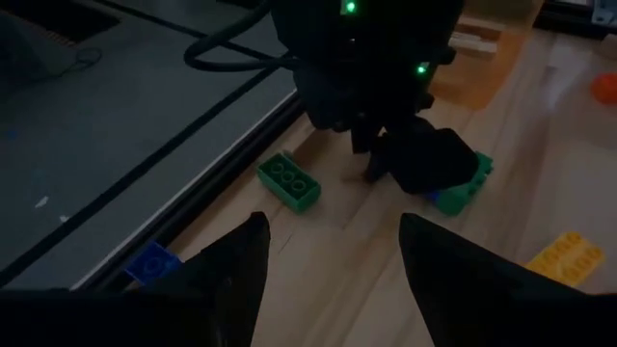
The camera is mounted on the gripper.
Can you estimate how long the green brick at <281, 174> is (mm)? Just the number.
68

